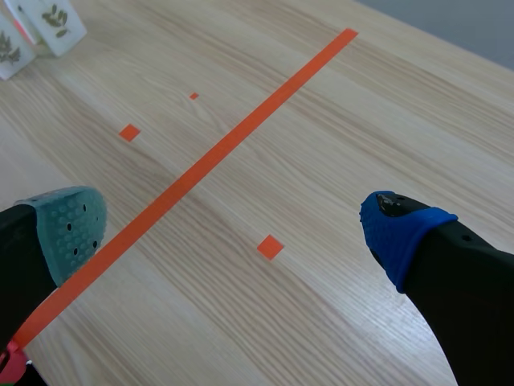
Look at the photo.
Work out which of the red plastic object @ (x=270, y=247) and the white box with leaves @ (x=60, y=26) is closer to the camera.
The red plastic object.
